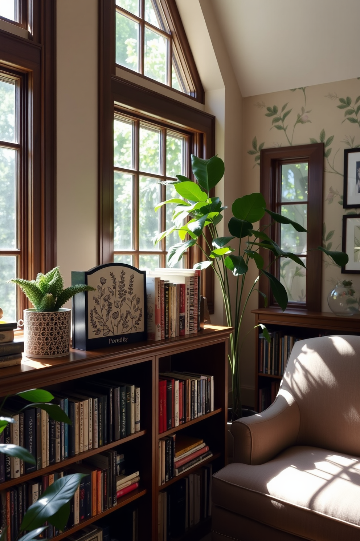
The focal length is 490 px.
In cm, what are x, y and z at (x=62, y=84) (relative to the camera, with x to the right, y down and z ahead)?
(-54, -86, 227)

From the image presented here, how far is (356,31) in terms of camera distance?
3.10 m

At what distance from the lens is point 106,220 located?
253 centimetres

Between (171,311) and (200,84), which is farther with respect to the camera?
(200,84)

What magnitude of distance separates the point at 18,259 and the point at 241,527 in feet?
4.79

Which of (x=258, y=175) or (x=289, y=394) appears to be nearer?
(x=289, y=394)

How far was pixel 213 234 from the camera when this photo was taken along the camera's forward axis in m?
3.06

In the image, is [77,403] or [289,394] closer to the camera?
[77,403]

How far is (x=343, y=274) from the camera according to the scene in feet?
11.1

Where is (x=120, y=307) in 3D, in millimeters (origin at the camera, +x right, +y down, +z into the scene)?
(-250, 154, 2053)

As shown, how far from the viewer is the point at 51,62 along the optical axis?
2.20 metres

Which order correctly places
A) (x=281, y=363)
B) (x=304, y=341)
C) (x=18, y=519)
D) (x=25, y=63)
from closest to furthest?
(x=18, y=519), (x=25, y=63), (x=304, y=341), (x=281, y=363)

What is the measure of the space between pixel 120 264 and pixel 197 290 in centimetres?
52

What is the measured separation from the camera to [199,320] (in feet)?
8.18

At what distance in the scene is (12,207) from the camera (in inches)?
85.4

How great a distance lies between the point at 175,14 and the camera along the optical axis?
3.21 m

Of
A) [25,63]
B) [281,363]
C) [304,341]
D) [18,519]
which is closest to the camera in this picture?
[18,519]

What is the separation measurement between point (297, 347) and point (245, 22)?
2.22 meters

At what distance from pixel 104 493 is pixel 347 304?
77.8 inches

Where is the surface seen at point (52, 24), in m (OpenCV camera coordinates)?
(-0.57, -1.11, 2.21)

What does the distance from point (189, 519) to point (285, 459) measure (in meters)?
0.65

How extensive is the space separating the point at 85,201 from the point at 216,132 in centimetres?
149

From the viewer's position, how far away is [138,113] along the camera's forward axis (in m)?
2.86
